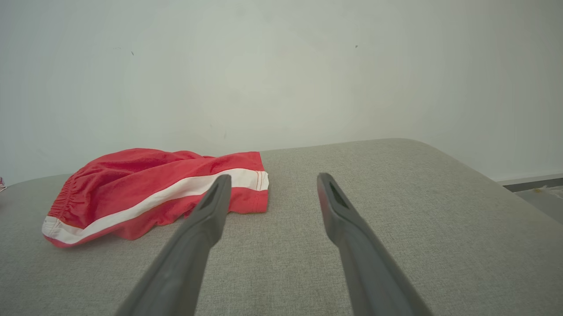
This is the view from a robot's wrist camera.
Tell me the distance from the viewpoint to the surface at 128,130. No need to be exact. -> The surface at 128,130 sits about 62 centimeters away.
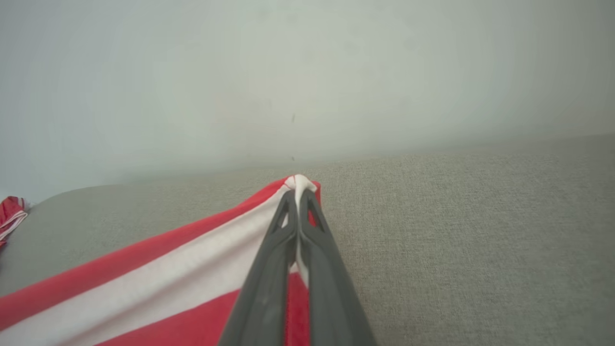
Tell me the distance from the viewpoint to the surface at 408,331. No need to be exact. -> The surface at 408,331 sits about 15 centimeters away.
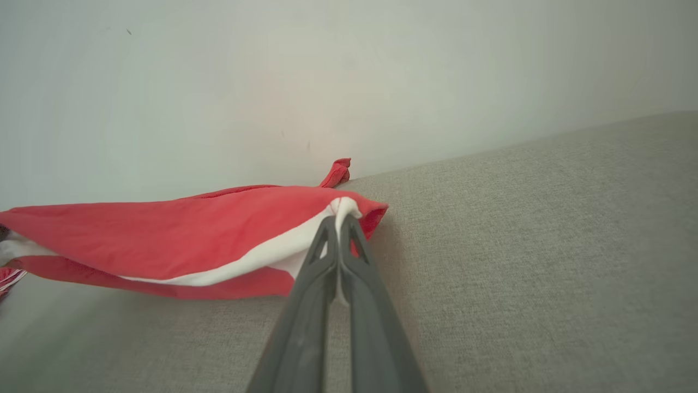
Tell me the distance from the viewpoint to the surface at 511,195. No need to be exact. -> The surface at 511,195 sits about 21 centimeters away.
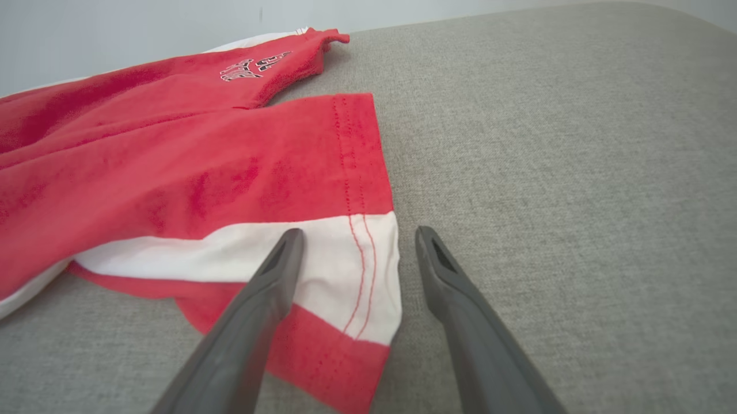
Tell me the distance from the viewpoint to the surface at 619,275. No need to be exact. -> The surface at 619,275 sits about 10 centimeters away.
